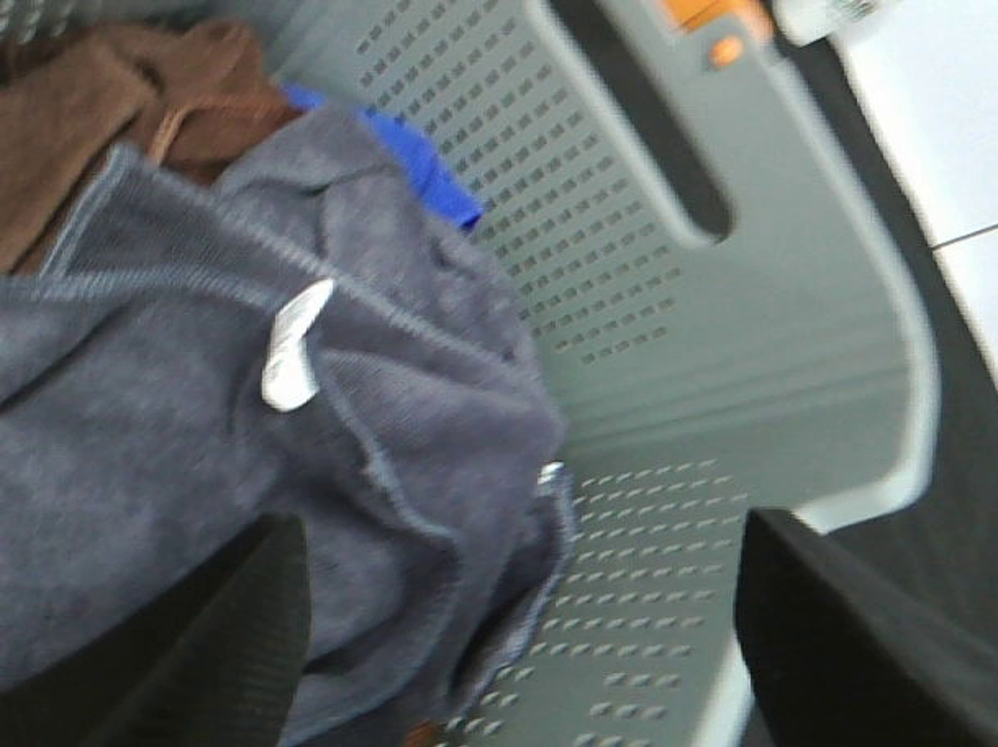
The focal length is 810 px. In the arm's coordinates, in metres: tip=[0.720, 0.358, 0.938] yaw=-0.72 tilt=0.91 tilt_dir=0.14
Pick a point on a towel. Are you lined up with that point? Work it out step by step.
Towel: at (182, 492)
Where the gripper would land if it went straight down: (186, 576)
Error right in the picture ≈ -0.003 m
Error up in the picture ≈ 0.023 m
Picture right, in the arm's axes = (cos(yaw), sin(yaw)) = (cos(-0.72), sin(-0.72)) = (0.752, -0.659)
Picture up, in the arm's axes = (-sin(yaw), cos(yaw)) = (0.659, 0.752)
Move = error right × picture right + error up × picture up = -0.003 × (0.752, -0.659) + 0.023 × (0.659, 0.752) = (0.013, 0.019) m
New position = tip + move = (0.720, 0.358) + (0.013, 0.019) = (0.733, 0.377) m
Distance to move = √(0.013² + 0.019²) = 0.023 m
Lined up (within 0.02 m)? 0.023 ≥ 0.02, so no
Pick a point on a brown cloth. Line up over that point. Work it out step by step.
Brown cloth: at (113, 107)
Where the gripper would land if it went straight down: (186, 576)
Error right in the picture ≈ -0.035 m
Error up in the picture ≈ 0.130 m
Picture right, in the arm's axes = (cos(yaw), sin(yaw)) = (cos(-0.72), sin(-0.72)) = (0.752, -0.659)
Picture up, in the arm's axes = (-sin(yaw), cos(yaw)) = (0.659, 0.752)
Move = error right × picture right + error up × picture up = -0.035 × (0.752, -0.659) + 0.130 × (0.659, 0.752) = (0.059, 0.121) m
New position = tip + move = (0.720, 0.358) + (0.059, 0.121) = (0.779, 0.479) m
Distance to move = √(0.059² + 0.121²) = 0.135 m
Already lined up (within 0.02 m)? 0.135 ≥ 0.02, so no
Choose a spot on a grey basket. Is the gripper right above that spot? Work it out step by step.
Grey basket: at (689, 328)
Where the gripper would land if it went straight down: (186, 576)
Error right in the picture ≈ 0.177 m
Error up in the picture ≈ 0.100 m
Picture right, in the arm's axes = (cos(yaw), sin(yaw)) = (cos(-0.72), sin(-0.72)) = (0.752, -0.659)
Picture up, in the arm's axes = (-sin(yaw), cos(yaw)) = (0.659, 0.752)
Move = error right × picture right + error up × picture up = 0.177 × (0.752, -0.659) + 0.100 × (0.659, 0.752) = (0.199, -0.041) m
New position = tip + move = (0.720, 0.358) + (0.199, -0.041) = (0.919, 0.317) m
Distance to move = √(0.199² + (-0.041)²) = 0.203 m
Lined up (within 0.02 m)? 0.203 ≥ 0.02, so no
